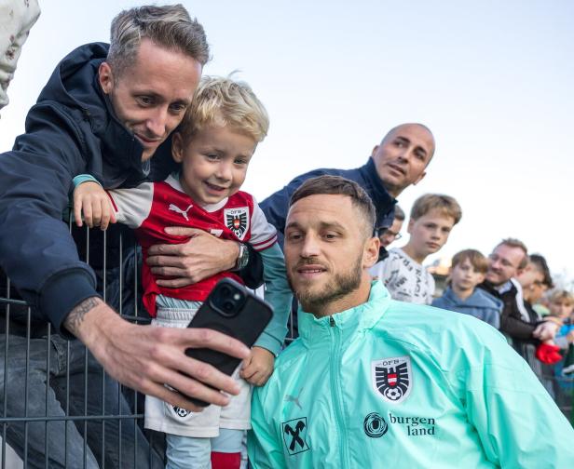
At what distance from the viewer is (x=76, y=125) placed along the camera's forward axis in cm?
247

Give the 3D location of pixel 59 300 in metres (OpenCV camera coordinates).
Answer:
(-0.52, 0.15, 1.68)

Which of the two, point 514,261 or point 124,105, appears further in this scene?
point 514,261

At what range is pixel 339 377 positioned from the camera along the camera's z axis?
2785 mm

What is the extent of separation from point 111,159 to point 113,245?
45 cm

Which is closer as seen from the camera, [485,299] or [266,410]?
[266,410]

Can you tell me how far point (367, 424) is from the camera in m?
2.65

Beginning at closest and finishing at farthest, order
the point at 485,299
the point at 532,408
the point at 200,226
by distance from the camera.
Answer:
the point at 532,408
the point at 200,226
the point at 485,299

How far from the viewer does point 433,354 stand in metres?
2.69

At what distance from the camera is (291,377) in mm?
2961

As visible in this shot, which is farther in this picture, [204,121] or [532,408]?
[204,121]

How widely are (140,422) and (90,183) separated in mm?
1096

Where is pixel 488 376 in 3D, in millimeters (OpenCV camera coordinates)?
(711, 501, 2596)

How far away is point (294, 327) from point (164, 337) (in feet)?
7.93

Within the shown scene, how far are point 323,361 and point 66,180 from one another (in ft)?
4.07

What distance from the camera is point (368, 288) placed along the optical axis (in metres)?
3.20

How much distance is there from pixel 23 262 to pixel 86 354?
3.47 feet

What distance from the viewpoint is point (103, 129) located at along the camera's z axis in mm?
2564

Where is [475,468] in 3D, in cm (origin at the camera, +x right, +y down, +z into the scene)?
(67, 84, 263)

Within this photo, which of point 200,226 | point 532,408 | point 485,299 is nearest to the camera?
point 532,408

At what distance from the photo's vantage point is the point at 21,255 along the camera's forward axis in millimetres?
1766

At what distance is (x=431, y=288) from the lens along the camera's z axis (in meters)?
6.48

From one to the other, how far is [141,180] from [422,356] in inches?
49.9
